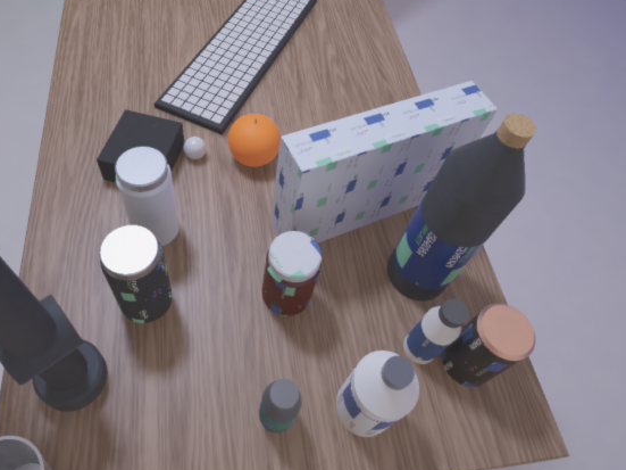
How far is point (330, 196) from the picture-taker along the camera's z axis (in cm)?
63.2

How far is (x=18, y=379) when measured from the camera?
17.54 inches

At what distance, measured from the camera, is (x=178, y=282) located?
2.214 ft

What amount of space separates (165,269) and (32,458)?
239 mm

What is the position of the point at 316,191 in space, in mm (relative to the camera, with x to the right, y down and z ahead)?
(4, -53, 606)

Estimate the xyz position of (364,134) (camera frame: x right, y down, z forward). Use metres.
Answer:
(0.061, -0.120, 0.594)

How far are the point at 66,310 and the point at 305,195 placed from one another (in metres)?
0.34

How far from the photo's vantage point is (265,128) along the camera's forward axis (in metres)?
0.74

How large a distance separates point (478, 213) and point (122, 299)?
1.347 ft

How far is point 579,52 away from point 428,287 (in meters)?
2.01

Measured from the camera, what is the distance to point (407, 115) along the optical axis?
0.62 metres

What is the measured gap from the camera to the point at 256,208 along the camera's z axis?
2.472 feet

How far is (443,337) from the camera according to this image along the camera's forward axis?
1.930 ft

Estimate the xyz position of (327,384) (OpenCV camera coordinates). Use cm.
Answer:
(1.8, 18.6, 63.6)

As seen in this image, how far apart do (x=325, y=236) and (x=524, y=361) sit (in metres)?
0.31

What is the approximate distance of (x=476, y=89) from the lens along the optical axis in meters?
0.66

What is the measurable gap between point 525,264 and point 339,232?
104.6 cm

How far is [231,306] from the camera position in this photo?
0.67 m
